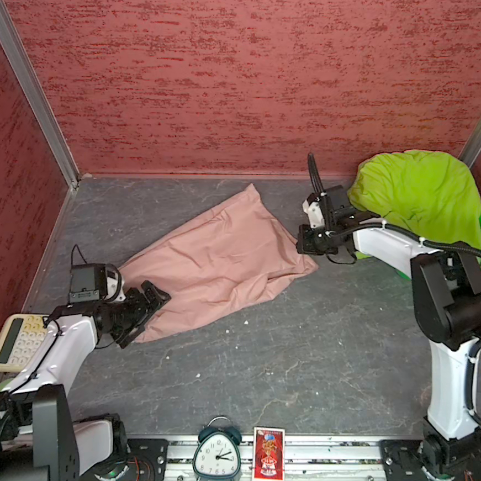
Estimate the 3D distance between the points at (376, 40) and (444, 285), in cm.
61.9
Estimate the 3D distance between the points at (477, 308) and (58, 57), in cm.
101.9
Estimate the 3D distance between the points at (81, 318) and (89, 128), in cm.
69.4
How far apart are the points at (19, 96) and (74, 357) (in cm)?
74.0
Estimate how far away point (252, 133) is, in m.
1.130
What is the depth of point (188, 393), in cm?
83.7
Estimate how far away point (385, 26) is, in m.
0.904
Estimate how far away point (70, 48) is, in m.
0.951
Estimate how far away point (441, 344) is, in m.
0.575
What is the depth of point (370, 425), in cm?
80.1
